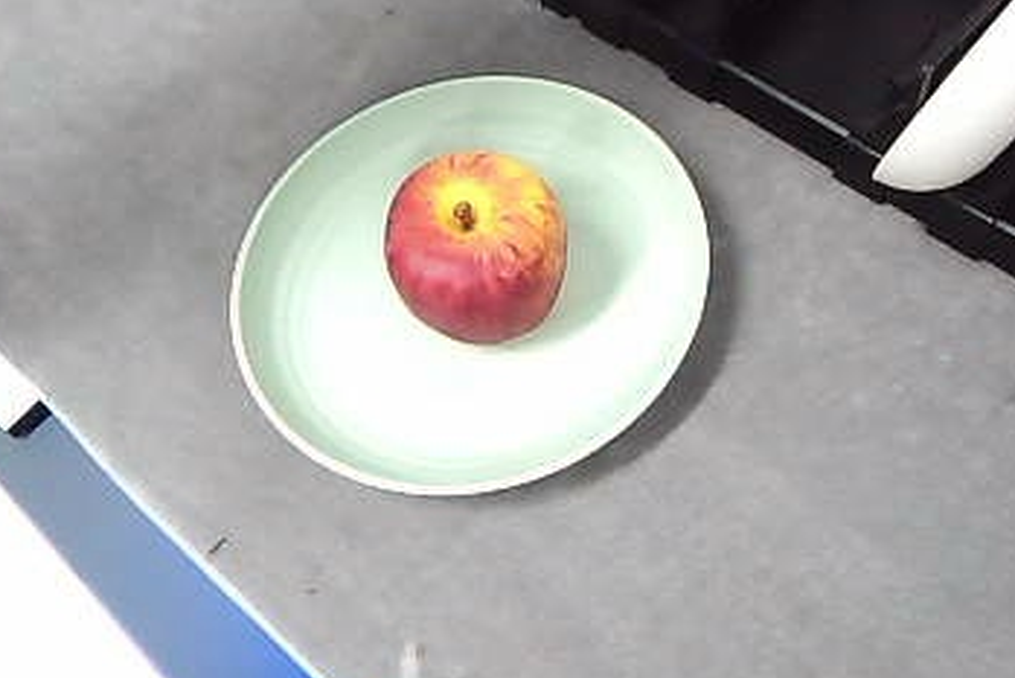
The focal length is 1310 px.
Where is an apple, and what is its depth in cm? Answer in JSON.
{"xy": [475, 219], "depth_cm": 50.2}
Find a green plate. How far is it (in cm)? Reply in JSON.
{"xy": [411, 408], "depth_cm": 54.4}
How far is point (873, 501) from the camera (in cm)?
49.1
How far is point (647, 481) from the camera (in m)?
0.515
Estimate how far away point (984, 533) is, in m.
0.476
